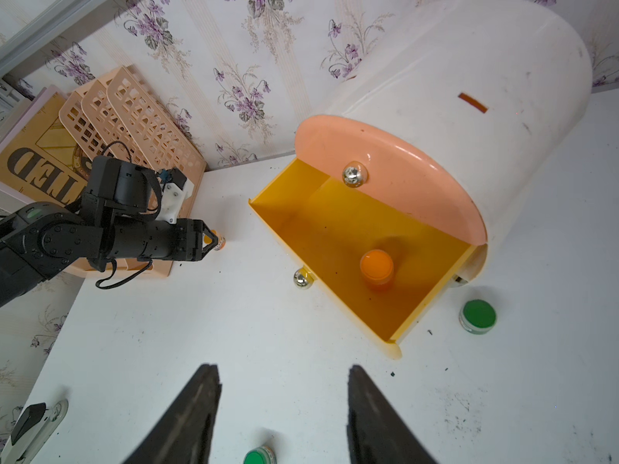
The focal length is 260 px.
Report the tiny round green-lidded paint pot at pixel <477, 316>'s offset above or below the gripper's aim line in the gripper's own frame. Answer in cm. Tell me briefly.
Shift 13.2 cm down.

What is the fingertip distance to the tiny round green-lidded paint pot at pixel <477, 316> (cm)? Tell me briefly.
31.8 cm from the fingertips.

